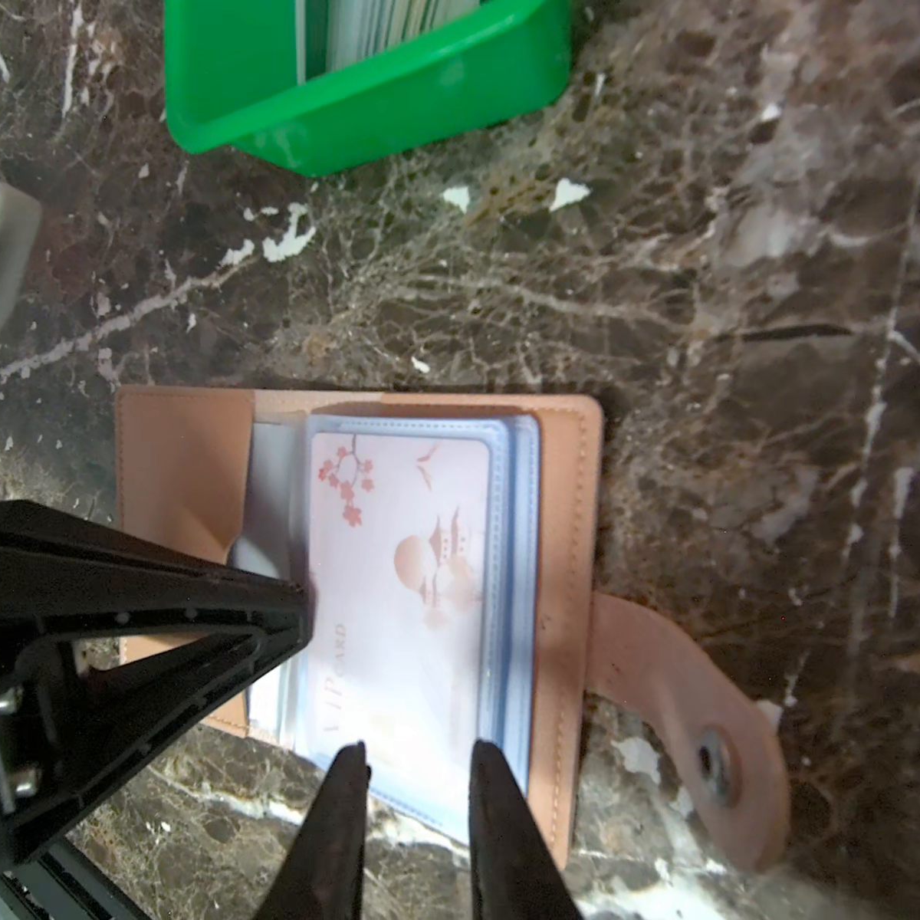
Operator: The green tray and the blossom-printed card: which one is nearer to the camera?
Robot: the green tray
Operator: Whats the length of the blossom-printed card
Robot: 8.9 centimeters
